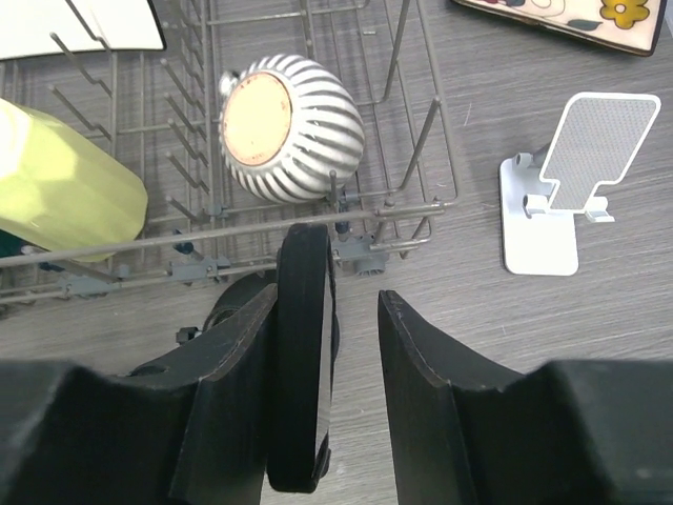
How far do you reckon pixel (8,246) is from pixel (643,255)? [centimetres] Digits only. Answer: 53.5
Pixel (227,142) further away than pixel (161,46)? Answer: No
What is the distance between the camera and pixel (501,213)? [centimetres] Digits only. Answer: 37.8
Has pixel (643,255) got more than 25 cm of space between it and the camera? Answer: Yes
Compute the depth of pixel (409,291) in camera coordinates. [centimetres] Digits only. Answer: 36.4
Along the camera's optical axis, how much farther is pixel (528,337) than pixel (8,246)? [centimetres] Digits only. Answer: 5.0
